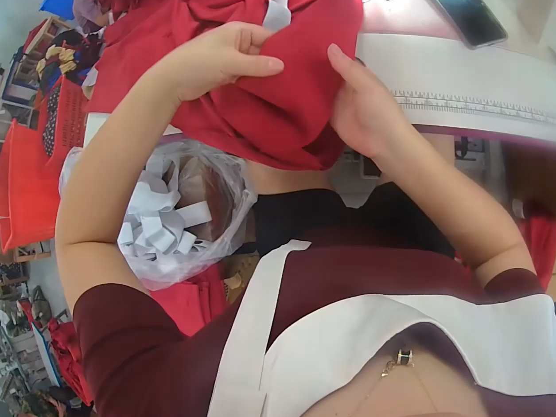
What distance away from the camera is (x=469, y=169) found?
871 mm

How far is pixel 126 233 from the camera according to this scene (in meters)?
0.479

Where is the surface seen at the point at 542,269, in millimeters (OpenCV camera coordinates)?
(602, 148, 395)

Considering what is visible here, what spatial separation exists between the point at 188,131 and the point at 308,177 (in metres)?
0.264

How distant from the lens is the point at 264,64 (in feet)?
0.722

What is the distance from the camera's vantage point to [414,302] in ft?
0.573

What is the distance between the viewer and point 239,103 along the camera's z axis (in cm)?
29.0

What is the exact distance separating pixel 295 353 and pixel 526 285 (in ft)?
0.883

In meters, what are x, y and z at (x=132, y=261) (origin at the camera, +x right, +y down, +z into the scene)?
(-0.286, 0.098, 0.468)

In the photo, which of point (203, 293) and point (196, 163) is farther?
point (196, 163)

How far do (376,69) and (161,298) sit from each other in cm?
53.6

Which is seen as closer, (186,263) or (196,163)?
(186,263)

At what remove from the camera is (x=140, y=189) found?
0.482m

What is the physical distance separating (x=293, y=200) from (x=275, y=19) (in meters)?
0.370

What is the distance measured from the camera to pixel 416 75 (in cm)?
26.8

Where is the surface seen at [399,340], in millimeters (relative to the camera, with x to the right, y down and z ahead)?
(82, 94, 161)

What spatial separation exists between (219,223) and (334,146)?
0.322 meters

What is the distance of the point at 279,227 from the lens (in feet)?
1.939

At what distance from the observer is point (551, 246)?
15.16 inches

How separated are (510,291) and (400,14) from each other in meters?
0.377
